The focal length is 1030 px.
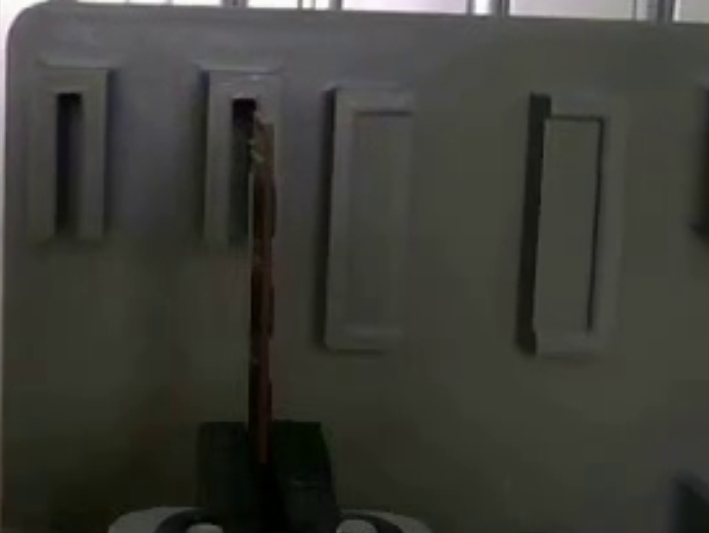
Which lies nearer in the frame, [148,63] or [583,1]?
[148,63]

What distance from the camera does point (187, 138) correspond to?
22.4 centimetres

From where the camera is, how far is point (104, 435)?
235 mm

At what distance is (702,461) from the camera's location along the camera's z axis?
265 mm

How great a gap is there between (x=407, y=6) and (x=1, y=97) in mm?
96

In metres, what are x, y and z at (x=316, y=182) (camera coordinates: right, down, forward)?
(-0.009, -0.019, 0.230)

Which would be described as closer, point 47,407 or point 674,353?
point 47,407

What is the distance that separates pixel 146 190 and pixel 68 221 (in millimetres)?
19

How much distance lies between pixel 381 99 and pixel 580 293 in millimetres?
63

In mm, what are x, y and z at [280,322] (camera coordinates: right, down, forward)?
(-17, 12, 236)

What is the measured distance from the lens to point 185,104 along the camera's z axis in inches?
8.73

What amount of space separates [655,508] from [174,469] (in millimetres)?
114

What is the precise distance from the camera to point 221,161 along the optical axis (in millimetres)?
221

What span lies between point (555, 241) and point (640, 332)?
1.32 inches

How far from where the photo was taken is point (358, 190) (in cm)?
22.8

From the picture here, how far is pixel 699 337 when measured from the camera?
0.258 meters

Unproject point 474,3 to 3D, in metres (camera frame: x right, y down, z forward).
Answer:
(0.028, -0.061, 0.241)

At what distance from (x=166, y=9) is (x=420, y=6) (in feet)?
0.193

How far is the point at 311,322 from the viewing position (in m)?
0.238

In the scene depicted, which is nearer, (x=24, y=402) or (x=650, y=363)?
(x=24, y=402)

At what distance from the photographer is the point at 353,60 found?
228 millimetres
